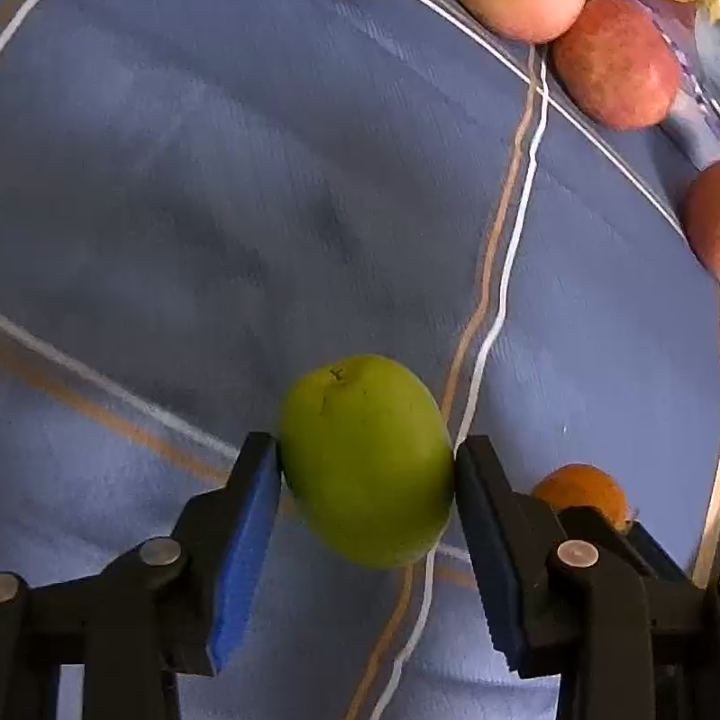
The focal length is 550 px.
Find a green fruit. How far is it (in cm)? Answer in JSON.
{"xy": [363, 433], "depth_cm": 10.9}
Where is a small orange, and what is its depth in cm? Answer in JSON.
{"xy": [569, 487], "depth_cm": 15.2}
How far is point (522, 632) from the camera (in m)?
0.067
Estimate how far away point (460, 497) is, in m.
0.113
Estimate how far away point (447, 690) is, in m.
0.157
